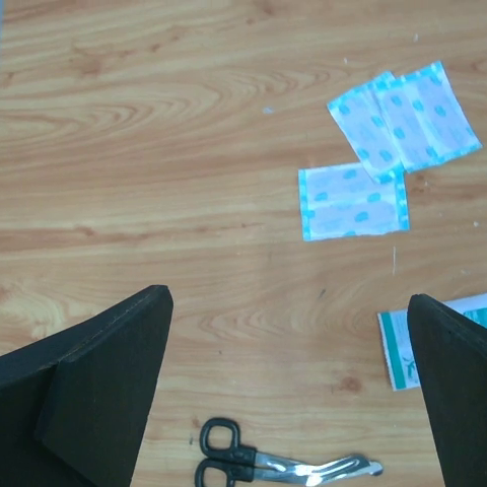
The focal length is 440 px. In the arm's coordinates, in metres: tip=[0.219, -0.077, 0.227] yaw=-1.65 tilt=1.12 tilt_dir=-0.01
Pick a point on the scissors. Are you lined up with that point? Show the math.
Scissors: pixel (248, 466)
Where the gripper would land if lowered straight down: (327, 333)
Gap right in the image ≈ -0.063 m
Gap up in the image ≈ -0.103 m
Image right, in the arm's axes = (cos(yaw), sin(yaw)) = (cos(-1.65), sin(-1.65)) = (-0.079, -0.997)
Image up, in the arm's axes = (-sin(yaw), cos(yaw)) = (0.997, -0.079)
Move = gap right · image right + gap up · image up = -0.063 · (-0.079, -0.997) + (-0.103) · (0.997, -0.079) = (-0.098, 0.071) m
Goal = tip + move = (0.219, -0.077) + (-0.098, 0.071) = (0.121, -0.006) m
Length of the move = √((-0.098)² + 0.071²) = 0.121 m
Lined up (within 0.02 m)? 0.121 ≥ 0.02, so no
